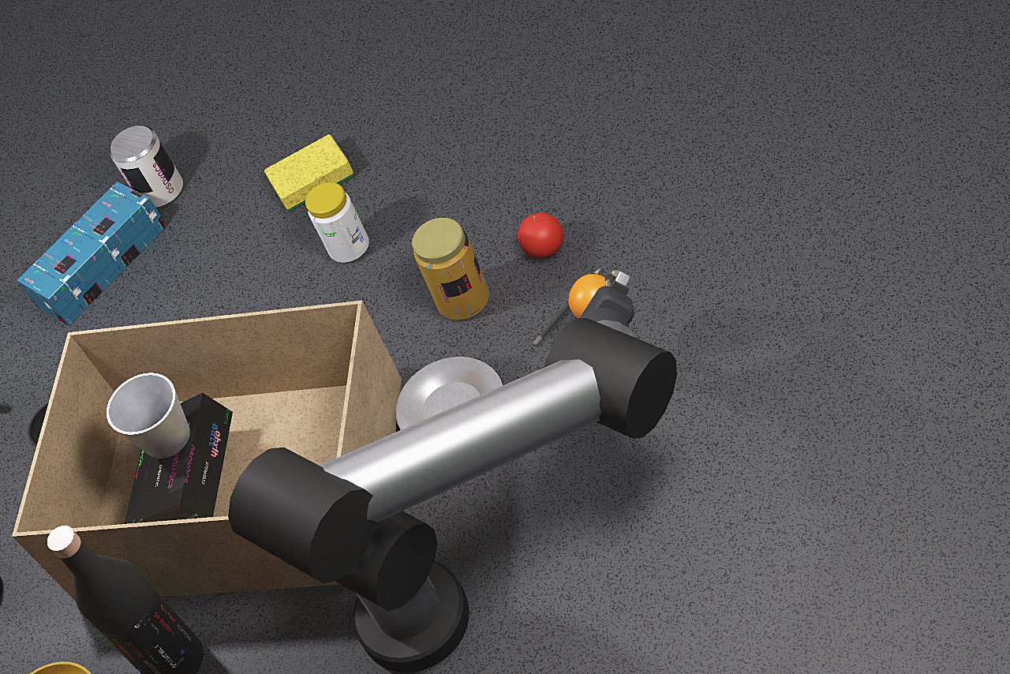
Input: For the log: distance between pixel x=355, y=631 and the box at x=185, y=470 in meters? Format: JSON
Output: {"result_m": 0.31}
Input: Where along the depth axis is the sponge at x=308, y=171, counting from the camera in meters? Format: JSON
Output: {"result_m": 2.28}
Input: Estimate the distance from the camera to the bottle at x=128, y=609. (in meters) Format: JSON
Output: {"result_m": 1.72}
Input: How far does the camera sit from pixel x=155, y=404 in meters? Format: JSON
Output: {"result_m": 1.97}
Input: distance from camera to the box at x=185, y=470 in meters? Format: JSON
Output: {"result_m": 1.93}
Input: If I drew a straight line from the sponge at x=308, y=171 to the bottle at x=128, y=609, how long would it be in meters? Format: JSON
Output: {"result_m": 0.79}
